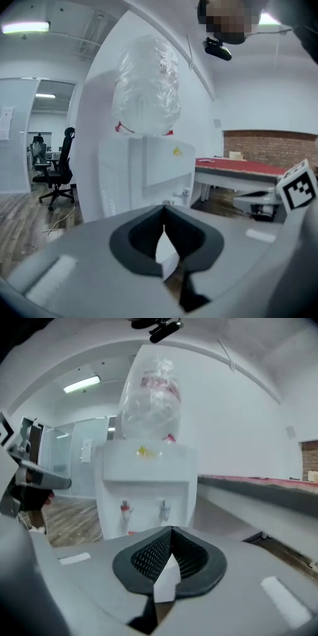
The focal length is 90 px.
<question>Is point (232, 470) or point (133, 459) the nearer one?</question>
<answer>point (133, 459)</answer>
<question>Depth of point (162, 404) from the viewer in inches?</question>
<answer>about 10.5 inches</answer>
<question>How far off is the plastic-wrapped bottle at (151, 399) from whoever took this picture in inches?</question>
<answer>about 10.7 inches</answer>
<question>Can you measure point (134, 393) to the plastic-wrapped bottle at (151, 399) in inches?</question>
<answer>about 3.6 inches</answer>
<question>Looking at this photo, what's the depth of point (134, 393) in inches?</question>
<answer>about 11.5 inches</answer>
